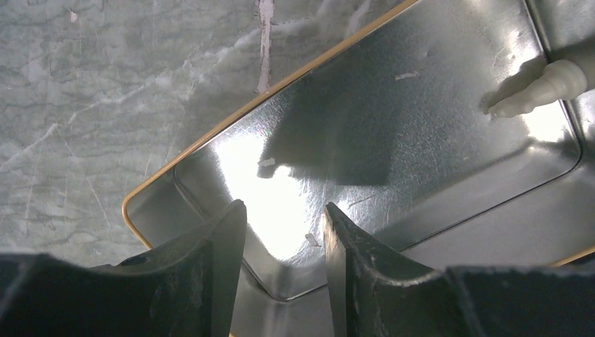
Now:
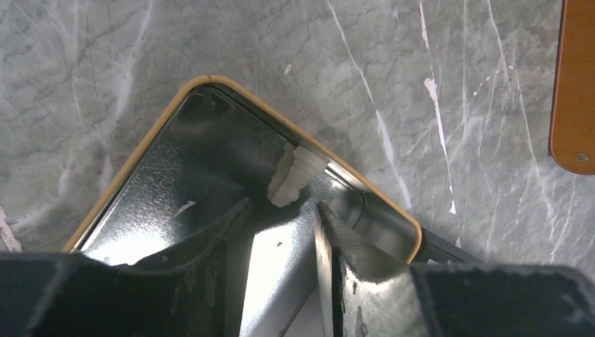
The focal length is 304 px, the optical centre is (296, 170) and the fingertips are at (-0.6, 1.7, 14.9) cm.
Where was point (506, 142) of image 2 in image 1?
out of view
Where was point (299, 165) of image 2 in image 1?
[552, 78]
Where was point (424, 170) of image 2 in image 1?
out of view
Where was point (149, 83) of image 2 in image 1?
out of view
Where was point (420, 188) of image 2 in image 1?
out of view
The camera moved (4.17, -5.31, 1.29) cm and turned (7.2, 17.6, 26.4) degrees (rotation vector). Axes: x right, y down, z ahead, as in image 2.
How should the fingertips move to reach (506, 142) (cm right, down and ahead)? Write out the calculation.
In image 1: out of view, so can't triangulate
Estimated depth: about 20.7 cm
Right of the camera: about 14.5 cm
Down from the camera: about -1.9 cm
From the fingertips = (right, down, depth) - fingertips = (14.5, -1.9, 20.7) - (-0.6, 1.7, 14.9) = (15.1, -3.6, 5.8) cm
If I closed now, would that point be between the fingertips? no
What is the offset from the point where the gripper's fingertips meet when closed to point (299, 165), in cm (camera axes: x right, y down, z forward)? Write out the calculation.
In image 1: (552, 78)
Lens distortion: small
Without the rotation = (552, 78) rotated by (-7.2, -17.6, -26.4) degrees = (374, 63)
Parallax in y = 63 - 165 = -102 px
Pixels from centre = 63 - 170 = -107 px
Depth = (focal length * move down - pixels from centre * move ahead) / parallax = (304 * (-5.31) - (-107) * 1.29) / (-102) = (-1614.24 - (-138.03)) / (-102) = -1476.21 / (-102) = 14.5 cm
Right of the camera = (x - centre x) * depth / focal length = (299 - 296) * 14.5 / 304 = 0.1 cm
Down from the camera = (y - centre y) * depth / focal length = (165 - 170) * 14.5 / 304 = -0.2 cm
From the fingertips = (right, down, depth) - fingertips = (0.1, -0.2, 14.5) - (-0.6, 1.7, 14.9) = (0.7, -1.9, -0.4) cm
If I closed now, would that point be between the fingertips? maybe
